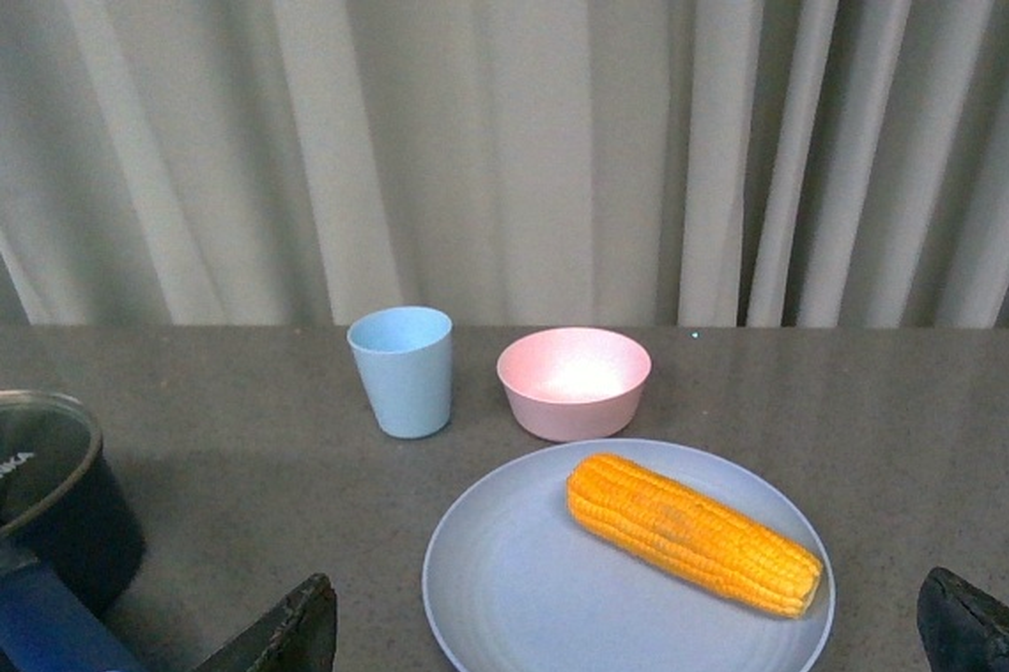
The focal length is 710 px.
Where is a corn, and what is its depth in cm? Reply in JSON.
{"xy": [655, 517], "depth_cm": 39.9}
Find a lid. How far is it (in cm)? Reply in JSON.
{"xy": [48, 434], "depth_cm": 43.7}
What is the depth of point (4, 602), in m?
0.305
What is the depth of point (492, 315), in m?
0.739
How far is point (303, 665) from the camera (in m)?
0.087
